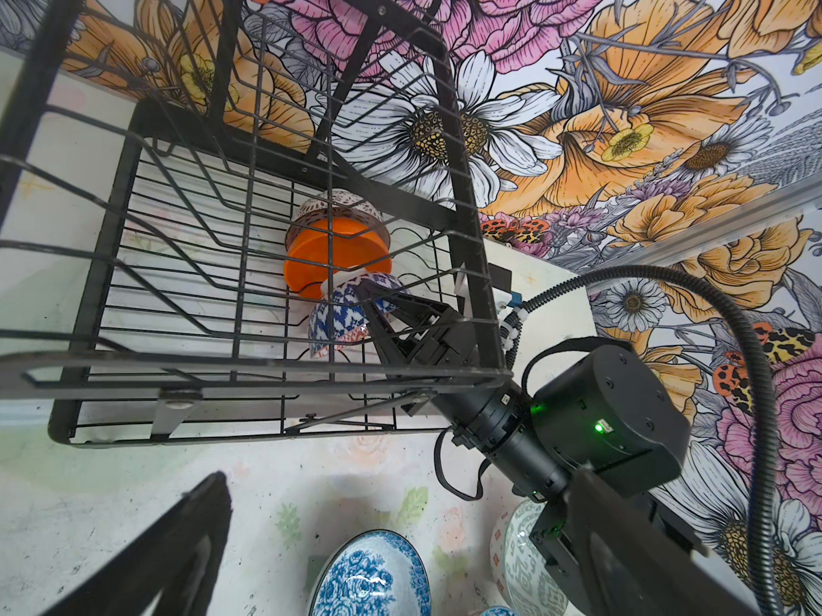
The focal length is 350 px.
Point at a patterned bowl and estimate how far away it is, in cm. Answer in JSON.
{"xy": [374, 578], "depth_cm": 33.9}
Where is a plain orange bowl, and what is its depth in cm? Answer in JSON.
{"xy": [357, 249], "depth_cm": 34.8}
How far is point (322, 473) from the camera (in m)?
0.358
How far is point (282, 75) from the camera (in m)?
0.382
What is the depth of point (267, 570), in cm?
30.7
